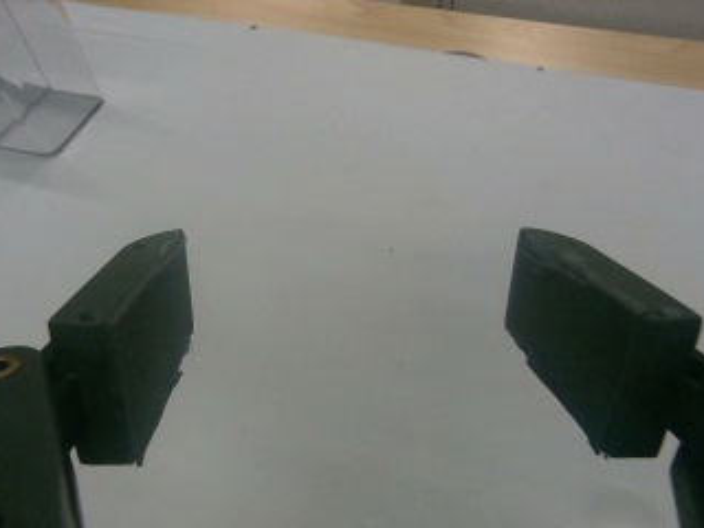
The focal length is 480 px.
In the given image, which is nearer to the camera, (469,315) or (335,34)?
(469,315)

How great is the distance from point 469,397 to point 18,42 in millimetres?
284

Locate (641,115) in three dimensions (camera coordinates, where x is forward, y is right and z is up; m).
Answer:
(0.297, 0.171, 0.088)

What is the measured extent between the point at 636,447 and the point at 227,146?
243mm

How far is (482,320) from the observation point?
21.0 centimetres

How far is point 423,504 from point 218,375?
3.54 inches

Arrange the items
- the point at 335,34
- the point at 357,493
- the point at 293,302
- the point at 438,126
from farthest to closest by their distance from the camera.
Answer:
the point at 335,34, the point at 438,126, the point at 293,302, the point at 357,493

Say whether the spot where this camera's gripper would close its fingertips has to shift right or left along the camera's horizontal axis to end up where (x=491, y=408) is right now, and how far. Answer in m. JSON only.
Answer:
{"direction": "right", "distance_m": 0.053}

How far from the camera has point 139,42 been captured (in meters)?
0.33

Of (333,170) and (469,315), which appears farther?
(333,170)

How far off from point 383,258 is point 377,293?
20mm

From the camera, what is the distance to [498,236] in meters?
0.24

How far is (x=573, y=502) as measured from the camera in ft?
0.56

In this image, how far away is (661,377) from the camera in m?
0.08

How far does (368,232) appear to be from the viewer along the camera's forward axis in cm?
23.6

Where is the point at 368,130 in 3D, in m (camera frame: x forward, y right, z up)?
(0.281, 0.009, 0.078)

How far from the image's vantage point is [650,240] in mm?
239

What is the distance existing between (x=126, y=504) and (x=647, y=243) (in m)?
0.25

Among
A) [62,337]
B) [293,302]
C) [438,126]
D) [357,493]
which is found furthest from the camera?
[438,126]

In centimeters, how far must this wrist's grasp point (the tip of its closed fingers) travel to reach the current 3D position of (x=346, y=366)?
8.9

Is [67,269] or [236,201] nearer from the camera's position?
[67,269]

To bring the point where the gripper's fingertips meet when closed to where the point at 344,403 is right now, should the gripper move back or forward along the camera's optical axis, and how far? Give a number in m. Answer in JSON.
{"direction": "forward", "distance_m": 0.073}

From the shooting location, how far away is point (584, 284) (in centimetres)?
8.4

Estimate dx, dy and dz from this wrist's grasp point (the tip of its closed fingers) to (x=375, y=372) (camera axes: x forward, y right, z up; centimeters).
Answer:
(8.1, 0.9, -3.7)

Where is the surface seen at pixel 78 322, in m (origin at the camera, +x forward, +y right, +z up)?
(0.066, -0.039, -0.008)

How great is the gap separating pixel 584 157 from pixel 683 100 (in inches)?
3.59

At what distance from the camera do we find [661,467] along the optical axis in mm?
178
